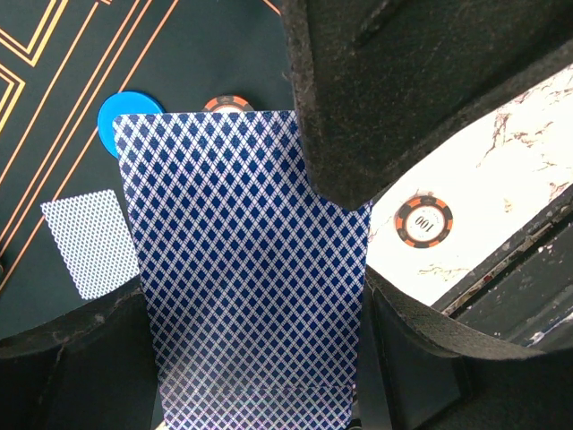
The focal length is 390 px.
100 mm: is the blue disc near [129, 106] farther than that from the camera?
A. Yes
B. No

A

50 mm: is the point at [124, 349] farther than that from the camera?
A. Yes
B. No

A

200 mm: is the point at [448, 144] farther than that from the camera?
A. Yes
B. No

A

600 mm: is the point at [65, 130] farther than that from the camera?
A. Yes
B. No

B

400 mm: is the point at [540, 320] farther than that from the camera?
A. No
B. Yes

A

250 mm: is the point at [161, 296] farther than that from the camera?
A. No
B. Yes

A

